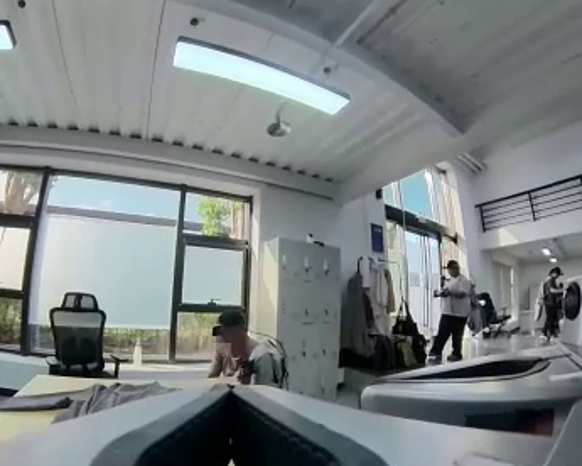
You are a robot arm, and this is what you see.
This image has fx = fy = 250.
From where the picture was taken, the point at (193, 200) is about 2.95m away.
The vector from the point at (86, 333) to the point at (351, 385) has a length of 2.99m.
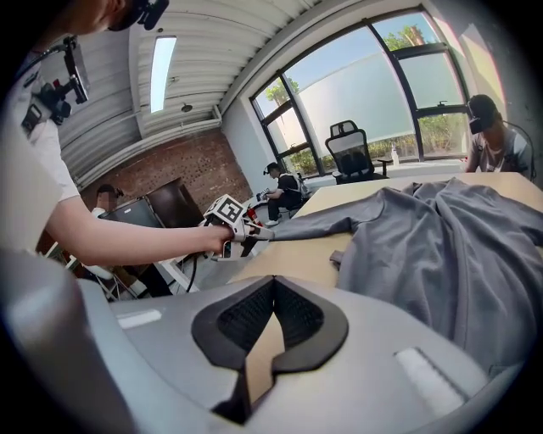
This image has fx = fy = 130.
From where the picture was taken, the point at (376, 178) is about 1.13m away.
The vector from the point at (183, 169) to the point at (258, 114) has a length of 1.97m.
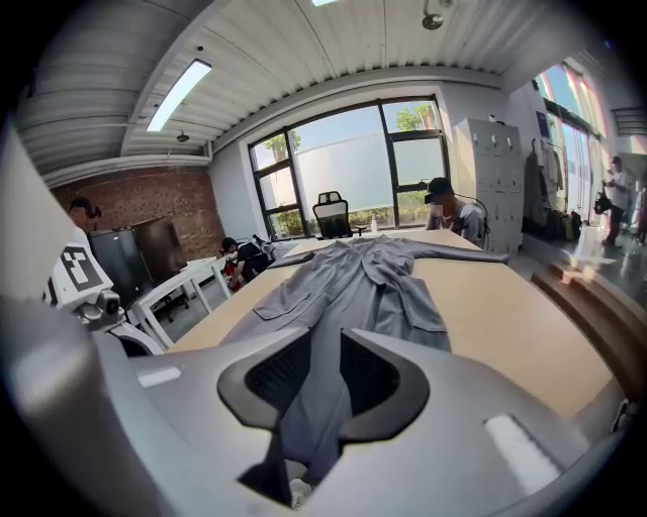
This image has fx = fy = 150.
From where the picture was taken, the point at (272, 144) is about 2.42m away.
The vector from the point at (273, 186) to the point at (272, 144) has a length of 0.81m.
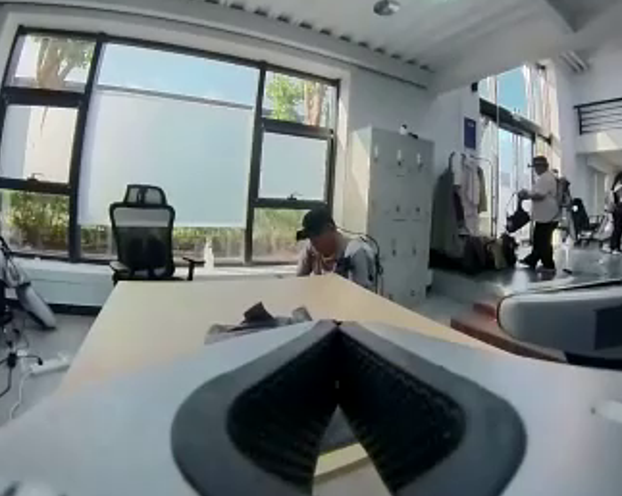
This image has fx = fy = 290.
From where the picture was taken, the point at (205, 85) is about 2.46m away.
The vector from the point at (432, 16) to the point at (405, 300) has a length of 2.77m.
